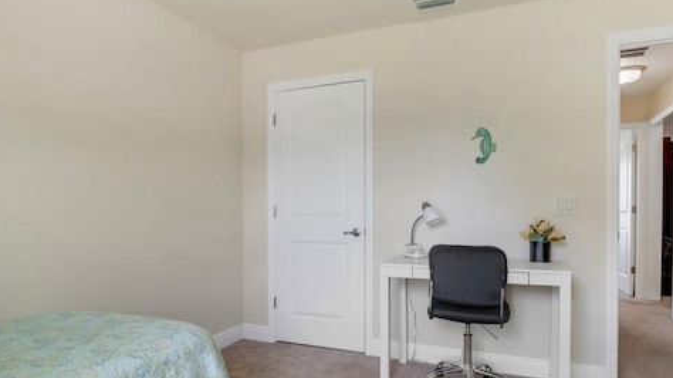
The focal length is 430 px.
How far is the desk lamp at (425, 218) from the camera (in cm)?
294.7
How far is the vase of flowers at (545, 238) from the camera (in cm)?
266.6
